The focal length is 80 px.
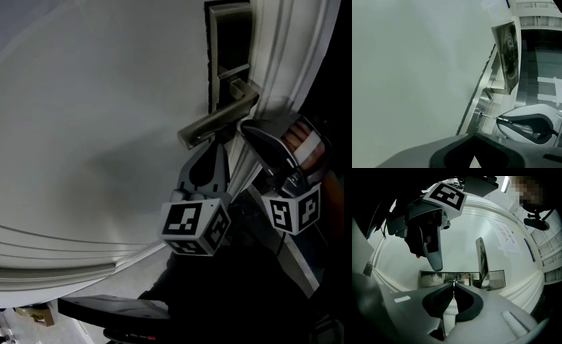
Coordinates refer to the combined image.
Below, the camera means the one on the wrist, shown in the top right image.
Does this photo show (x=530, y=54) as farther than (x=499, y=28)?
Yes

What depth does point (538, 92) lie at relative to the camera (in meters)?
0.415

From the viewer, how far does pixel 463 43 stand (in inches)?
4.53

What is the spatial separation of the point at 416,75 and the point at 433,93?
1.00 inches

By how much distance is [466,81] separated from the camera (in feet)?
0.417

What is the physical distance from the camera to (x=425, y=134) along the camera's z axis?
79 millimetres

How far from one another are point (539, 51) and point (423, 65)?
1.218 meters

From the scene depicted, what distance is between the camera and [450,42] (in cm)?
9.9

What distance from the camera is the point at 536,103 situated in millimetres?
383

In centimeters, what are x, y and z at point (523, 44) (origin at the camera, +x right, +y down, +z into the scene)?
(87.9, -58.5, 79.5)

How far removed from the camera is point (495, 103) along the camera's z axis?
0.185m

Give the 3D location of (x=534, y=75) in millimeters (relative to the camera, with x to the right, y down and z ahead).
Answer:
(700, -107, 506)

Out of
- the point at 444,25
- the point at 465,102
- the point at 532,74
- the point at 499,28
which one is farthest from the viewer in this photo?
the point at 532,74

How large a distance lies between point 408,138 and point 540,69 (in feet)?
3.211

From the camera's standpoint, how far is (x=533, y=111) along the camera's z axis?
0.281 feet

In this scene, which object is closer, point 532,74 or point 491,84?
point 491,84

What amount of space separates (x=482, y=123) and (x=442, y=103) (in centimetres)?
11.5

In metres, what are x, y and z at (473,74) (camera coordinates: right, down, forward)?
(0.028, -0.017, 0.138)

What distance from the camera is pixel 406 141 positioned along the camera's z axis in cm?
6.3

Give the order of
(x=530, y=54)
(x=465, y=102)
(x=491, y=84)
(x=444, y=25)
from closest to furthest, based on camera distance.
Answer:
1. (x=444, y=25)
2. (x=465, y=102)
3. (x=491, y=84)
4. (x=530, y=54)

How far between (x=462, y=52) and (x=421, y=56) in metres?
0.062

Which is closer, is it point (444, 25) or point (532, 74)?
point (444, 25)

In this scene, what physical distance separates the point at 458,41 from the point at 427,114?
0.341 feet
